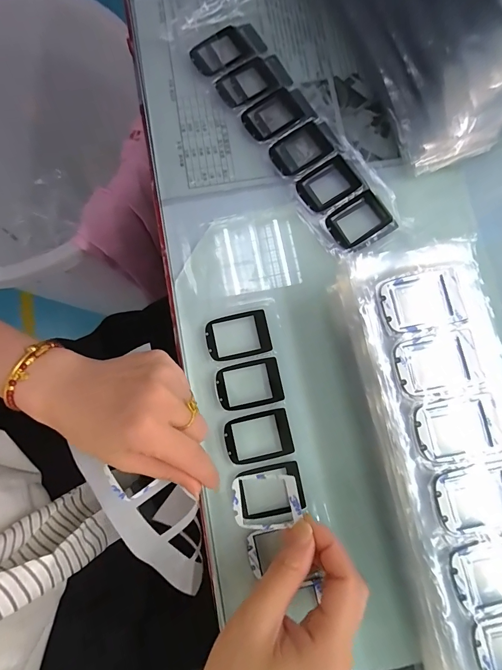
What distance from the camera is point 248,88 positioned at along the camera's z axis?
12.70 inches

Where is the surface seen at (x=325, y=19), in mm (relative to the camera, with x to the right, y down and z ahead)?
(73, -310, 342)

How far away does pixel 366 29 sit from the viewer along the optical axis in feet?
1.030

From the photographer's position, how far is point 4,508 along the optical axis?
245mm

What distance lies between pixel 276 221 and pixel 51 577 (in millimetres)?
312

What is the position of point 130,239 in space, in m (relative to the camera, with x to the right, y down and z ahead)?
(-0.173, -0.137, 0.498)

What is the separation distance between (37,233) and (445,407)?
0.999 m

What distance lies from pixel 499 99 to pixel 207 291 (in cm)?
25.7

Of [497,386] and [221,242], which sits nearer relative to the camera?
[497,386]

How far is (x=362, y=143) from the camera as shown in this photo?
0.321 metres

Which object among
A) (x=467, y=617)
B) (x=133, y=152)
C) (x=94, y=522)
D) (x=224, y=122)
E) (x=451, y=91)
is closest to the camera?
(x=467, y=617)

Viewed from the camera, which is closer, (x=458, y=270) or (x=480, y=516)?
(x=480, y=516)

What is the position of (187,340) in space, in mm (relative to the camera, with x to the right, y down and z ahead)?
(-53, 5, 288)

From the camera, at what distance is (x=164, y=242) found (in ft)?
1.006

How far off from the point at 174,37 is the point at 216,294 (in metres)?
0.249

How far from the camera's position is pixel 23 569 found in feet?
0.681

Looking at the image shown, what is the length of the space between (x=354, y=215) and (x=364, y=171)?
45 millimetres

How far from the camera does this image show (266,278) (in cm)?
29.3

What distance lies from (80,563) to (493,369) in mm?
331

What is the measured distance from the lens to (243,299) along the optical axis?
290 mm

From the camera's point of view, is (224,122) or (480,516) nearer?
(480,516)

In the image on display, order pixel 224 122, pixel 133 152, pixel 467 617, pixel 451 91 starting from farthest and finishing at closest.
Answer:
pixel 133 152 → pixel 224 122 → pixel 451 91 → pixel 467 617

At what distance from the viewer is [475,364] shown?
8.71 inches
